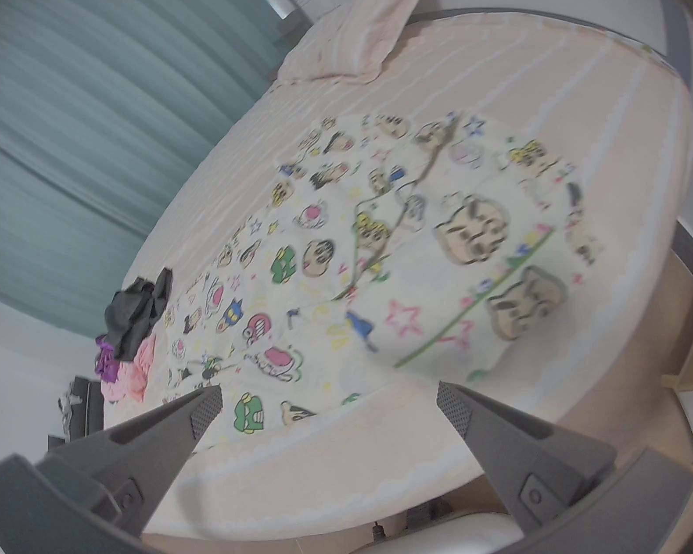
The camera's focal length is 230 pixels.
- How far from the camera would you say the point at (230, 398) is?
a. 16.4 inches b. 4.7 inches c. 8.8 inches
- c. 8.8 inches
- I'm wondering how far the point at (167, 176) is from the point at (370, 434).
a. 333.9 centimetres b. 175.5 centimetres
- b. 175.5 centimetres
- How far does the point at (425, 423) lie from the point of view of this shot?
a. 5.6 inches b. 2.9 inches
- a. 5.6 inches
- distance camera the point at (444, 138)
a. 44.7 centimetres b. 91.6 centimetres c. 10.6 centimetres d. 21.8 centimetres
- d. 21.8 centimetres
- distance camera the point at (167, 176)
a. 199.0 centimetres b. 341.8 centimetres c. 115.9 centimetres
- c. 115.9 centimetres
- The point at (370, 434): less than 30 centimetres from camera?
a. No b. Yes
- b. Yes
